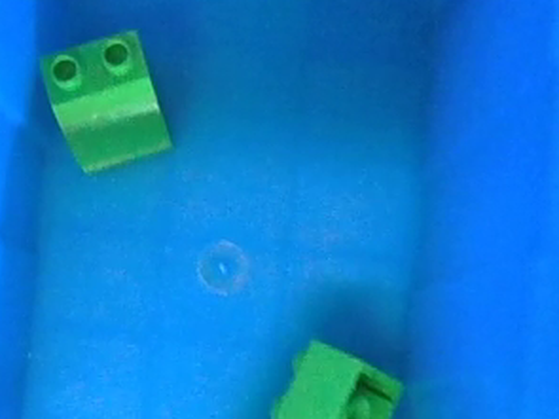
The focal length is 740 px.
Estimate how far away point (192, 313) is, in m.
0.251
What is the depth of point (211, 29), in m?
0.252
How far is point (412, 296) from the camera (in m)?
0.244
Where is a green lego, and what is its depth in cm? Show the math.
Position in the image: (97, 82)
Endpoints: (86, 43), (124, 162)
Size in the image = √((124 − 86)² + (162 − 43)²) = 125 px
Actual size ≈ 4.0 cm
Distance = focal length × actual size ÷ size in the image = 740 × 4.0 ÷ 125 = 23.7 cm
